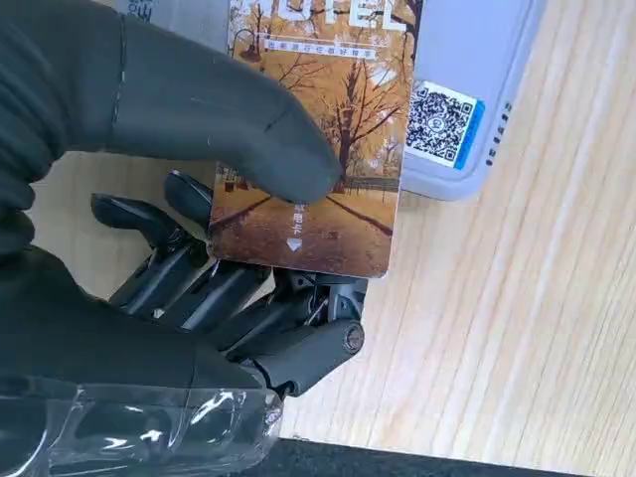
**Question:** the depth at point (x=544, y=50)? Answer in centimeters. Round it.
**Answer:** 15 centimeters

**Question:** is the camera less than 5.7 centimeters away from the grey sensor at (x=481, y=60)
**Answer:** no

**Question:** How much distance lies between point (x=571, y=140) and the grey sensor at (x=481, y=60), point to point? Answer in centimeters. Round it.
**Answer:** 6 centimeters

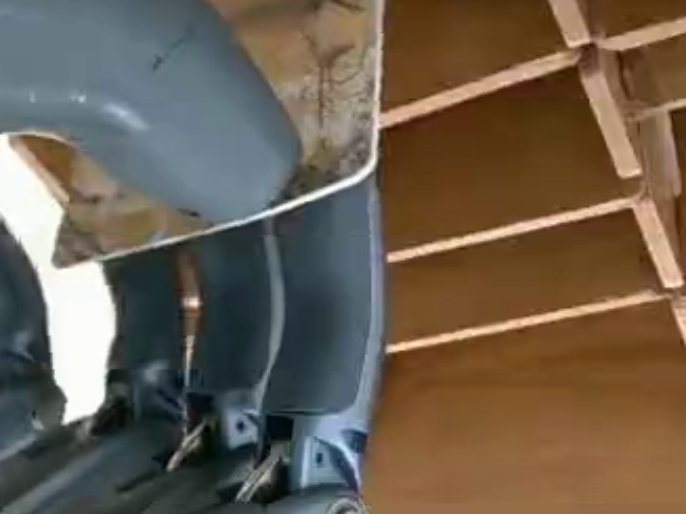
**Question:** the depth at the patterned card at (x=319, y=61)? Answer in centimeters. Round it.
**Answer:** 13 centimeters

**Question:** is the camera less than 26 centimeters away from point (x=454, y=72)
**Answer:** yes

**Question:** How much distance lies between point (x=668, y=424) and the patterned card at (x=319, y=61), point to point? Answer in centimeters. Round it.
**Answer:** 12 centimeters

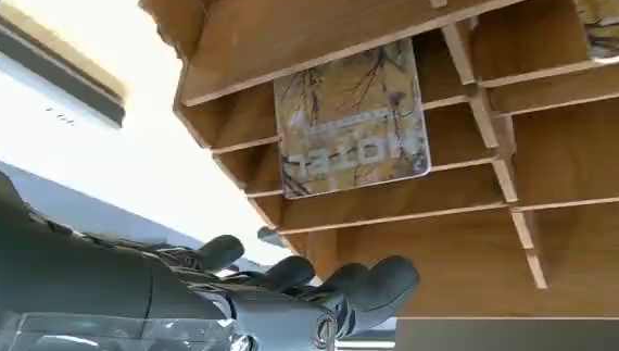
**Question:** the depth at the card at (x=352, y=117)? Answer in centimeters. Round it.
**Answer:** 15 centimeters

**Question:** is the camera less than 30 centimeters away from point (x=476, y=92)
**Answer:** yes

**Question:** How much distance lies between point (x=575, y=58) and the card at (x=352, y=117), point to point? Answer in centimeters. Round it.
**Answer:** 6 centimeters

